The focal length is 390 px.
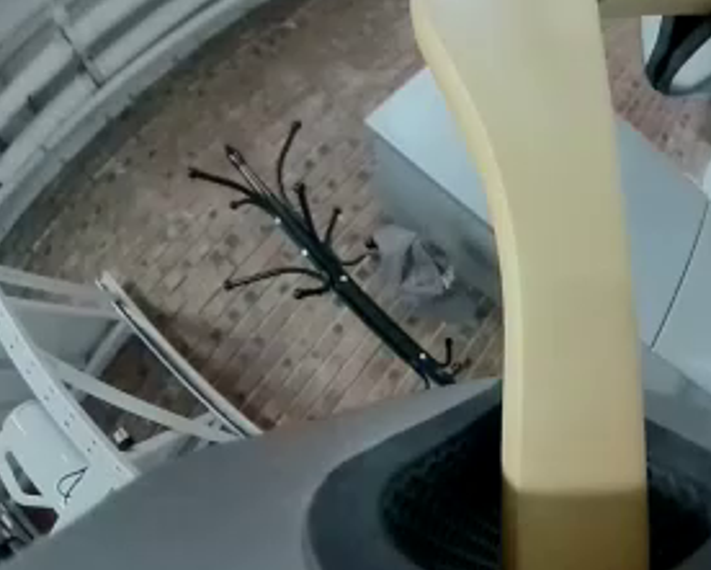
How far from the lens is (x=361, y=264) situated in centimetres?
142.5

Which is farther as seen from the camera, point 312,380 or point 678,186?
point 312,380

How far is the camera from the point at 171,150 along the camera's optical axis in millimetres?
1514

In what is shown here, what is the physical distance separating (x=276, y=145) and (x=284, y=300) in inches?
22.44

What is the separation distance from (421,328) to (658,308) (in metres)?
0.800

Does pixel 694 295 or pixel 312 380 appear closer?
pixel 694 295

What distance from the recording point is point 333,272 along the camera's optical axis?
2.960ft

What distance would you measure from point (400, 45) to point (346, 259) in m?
0.977

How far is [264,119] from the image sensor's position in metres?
1.516

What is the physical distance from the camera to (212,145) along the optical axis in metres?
1.511

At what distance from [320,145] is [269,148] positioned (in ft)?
0.637

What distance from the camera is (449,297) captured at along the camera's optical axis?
0.853 m

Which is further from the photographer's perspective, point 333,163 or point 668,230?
point 333,163

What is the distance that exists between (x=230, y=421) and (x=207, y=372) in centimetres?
20.4

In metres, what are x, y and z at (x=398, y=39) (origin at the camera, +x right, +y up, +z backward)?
(0.115, 1.073, -1.549)

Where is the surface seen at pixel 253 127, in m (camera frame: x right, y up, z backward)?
(-0.419, 0.576, -1.513)

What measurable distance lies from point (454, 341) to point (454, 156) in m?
0.751

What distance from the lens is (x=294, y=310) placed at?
1.426 meters

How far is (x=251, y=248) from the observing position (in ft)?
4.777

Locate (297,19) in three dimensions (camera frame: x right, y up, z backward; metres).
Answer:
(-0.345, 1.133, -1.578)

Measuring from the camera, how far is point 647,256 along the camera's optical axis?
0.746m
